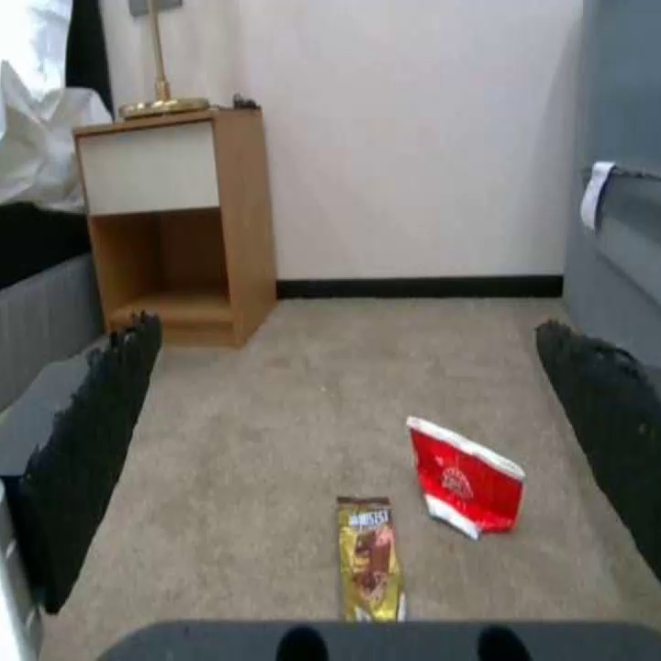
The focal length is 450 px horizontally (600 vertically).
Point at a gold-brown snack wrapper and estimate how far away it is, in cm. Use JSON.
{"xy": [370, 559], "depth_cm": 57.5}
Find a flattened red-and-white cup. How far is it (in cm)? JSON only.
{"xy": [466, 476], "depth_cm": 60.7}
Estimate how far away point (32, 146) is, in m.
0.969
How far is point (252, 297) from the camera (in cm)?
123.6
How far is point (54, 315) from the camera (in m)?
1.126
